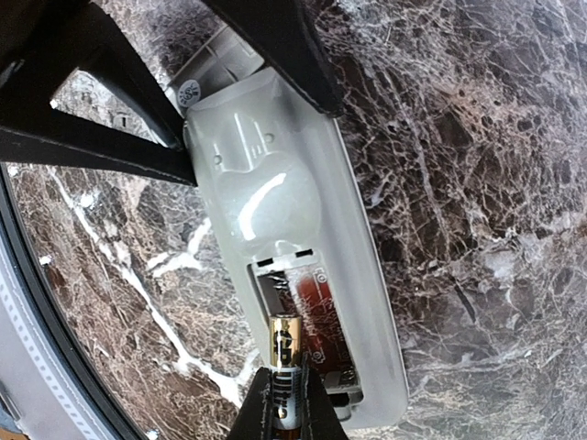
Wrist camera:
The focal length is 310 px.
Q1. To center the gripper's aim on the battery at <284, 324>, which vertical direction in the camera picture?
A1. up

